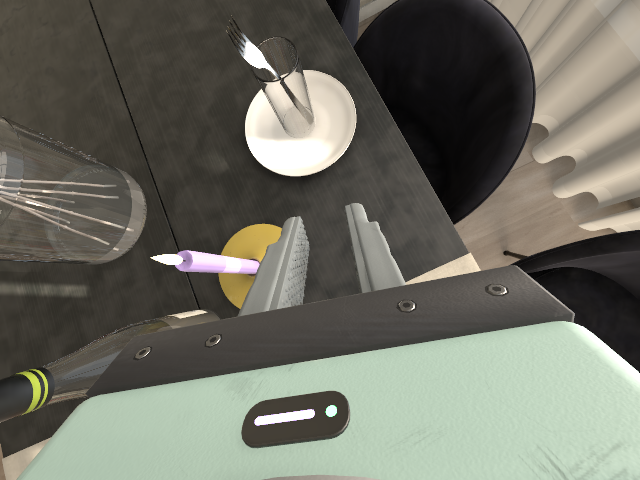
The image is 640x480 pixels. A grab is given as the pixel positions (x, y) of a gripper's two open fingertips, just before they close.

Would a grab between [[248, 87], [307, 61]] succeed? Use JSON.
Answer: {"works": true}

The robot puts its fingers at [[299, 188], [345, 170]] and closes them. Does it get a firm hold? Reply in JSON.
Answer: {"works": false, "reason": "slips"}

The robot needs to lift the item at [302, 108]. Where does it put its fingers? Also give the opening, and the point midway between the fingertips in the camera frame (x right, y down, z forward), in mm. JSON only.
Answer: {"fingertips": [[253, 92], [310, 65]], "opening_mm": 85, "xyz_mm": [-52, -217, 373]}

